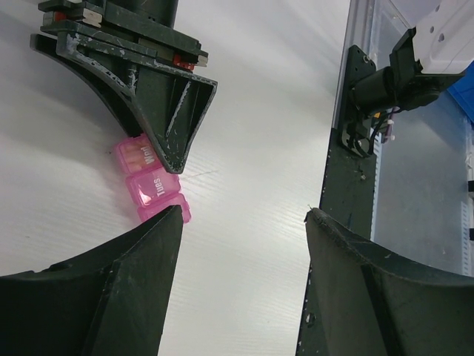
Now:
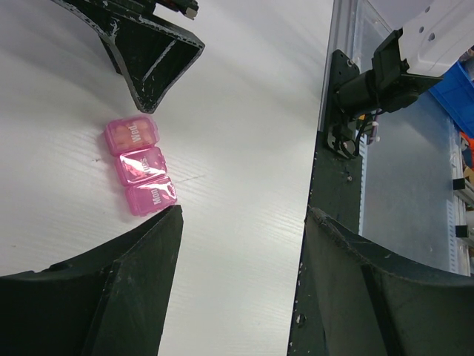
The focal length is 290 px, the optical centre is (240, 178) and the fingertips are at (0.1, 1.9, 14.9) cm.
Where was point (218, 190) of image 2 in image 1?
[230, 185]
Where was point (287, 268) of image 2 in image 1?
[298, 267]
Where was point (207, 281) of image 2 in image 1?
[217, 277]
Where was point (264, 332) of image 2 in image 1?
[273, 331]
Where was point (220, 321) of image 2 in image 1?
[229, 318]
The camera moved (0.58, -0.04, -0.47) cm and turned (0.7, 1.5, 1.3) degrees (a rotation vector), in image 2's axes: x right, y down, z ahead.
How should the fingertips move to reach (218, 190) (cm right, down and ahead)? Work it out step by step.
Same point in image 1: (230, 185)
Lens distortion: small
Without the rotation = (230, 185) rotated by (-0.7, -1.5, -1.3) degrees = (223, 189)
Shift in x = 223 - 218 = 5 px, too small to triangulate
Estimated depth ≈ 32.4 cm
Right of the camera = (x - centre x) * depth / focal length = (218 - 240) * 32.4 / 290 = -2.5 cm
Down from the camera = (y - centre y) * depth / focal length = (190 - 178) * 32.4 / 290 = 1.3 cm
Offset = (right, down, depth) - fingertips = (-2.5, 1.3, 32.4) - (0.1, 1.9, 14.9) = (-2.6, -0.6, 17.5) cm
Between the fingers? no
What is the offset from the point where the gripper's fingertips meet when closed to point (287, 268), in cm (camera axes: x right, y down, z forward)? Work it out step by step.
Same point in image 1: (298, 267)
Lens distortion: small
Without the rotation = (298, 267) rotated by (-0.7, -1.5, -1.3) degrees = (292, 269)
Shift in x = 292 - 287 = 5 px, too small to triangulate
Estimated depth ≈ 36.5 cm
Right of the camera = (x - centre x) * depth / focal length = (287 - 240) * 36.5 / 290 = 5.9 cm
Down from the camera = (y - centre y) * depth / focal length = (268 - 178) * 36.5 / 290 = 11.3 cm
Offset = (right, down, depth) - fingertips = (5.9, 11.3, 36.5) - (0.1, 1.9, 14.9) = (5.8, 9.4, 21.6) cm
Between the fingers? no
